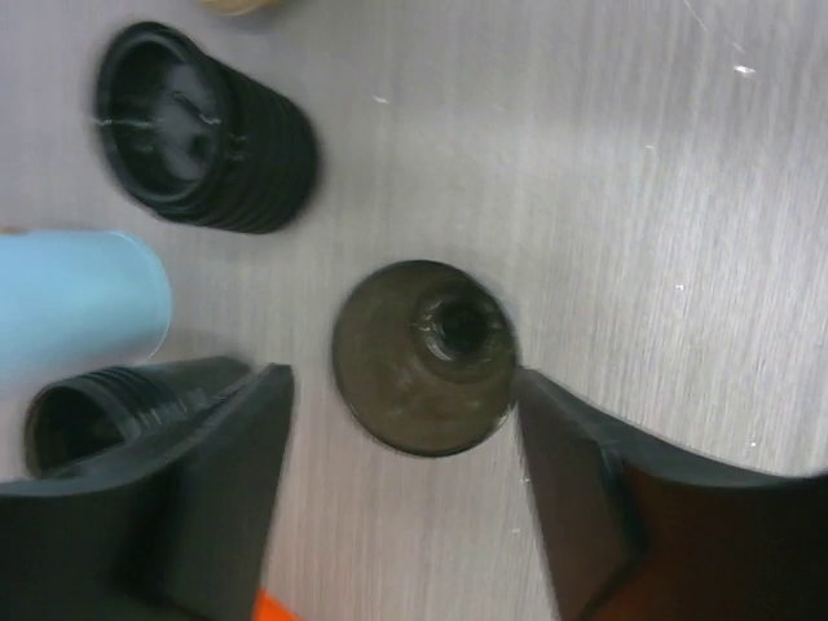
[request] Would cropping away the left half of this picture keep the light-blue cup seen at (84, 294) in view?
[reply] no
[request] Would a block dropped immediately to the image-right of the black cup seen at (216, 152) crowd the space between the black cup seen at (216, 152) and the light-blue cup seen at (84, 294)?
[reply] no
